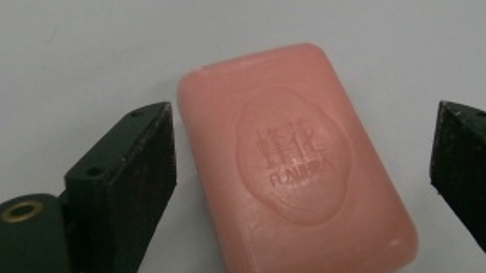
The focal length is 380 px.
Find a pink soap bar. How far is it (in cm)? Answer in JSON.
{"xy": [317, 232], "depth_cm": 9.9}
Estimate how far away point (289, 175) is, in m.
0.10
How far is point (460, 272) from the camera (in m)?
0.12
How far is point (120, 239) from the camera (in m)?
0.07
